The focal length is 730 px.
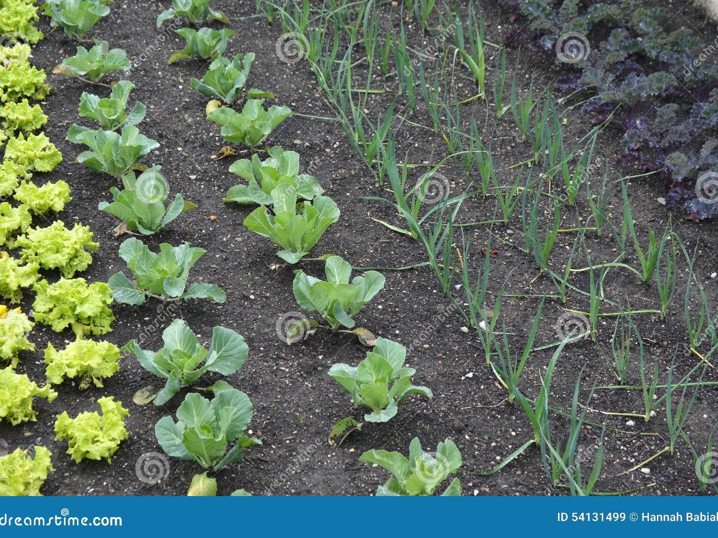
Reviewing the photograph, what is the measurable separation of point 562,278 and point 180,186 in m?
1.86

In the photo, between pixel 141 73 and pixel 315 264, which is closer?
pixel 315 264

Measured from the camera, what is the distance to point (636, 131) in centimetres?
366

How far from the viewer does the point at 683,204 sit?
11.2 ft

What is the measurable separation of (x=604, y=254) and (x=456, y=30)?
5.54 ft

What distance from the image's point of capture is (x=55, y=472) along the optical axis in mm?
2312

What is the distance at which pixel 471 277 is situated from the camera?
10.2 feet

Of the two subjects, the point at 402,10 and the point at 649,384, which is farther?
the point at 402,10

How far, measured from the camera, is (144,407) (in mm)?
2541

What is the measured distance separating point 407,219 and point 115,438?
1.40m

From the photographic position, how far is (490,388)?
2.66 m

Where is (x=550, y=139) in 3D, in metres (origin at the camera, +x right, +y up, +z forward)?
(0.91, 0.62, 3.46)

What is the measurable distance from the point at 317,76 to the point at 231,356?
90.8 inches

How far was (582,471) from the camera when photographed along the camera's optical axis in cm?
238

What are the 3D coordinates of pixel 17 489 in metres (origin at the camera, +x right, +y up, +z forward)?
(-1.01, -0.65, 2.14)

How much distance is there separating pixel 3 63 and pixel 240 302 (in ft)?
7.61

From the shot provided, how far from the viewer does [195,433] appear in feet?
7.06

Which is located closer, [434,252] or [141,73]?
[434,252]

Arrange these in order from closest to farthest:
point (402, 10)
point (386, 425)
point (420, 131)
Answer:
point (386, 425) → point (420, 131) → point (402, 10)

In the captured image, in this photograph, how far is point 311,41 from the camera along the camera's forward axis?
13.5ft

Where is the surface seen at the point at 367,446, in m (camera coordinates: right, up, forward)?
(0.03, -0.60, 2.44)

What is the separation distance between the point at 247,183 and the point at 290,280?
74 centimetres

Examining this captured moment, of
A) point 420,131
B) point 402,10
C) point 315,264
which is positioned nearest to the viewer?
point 315,264
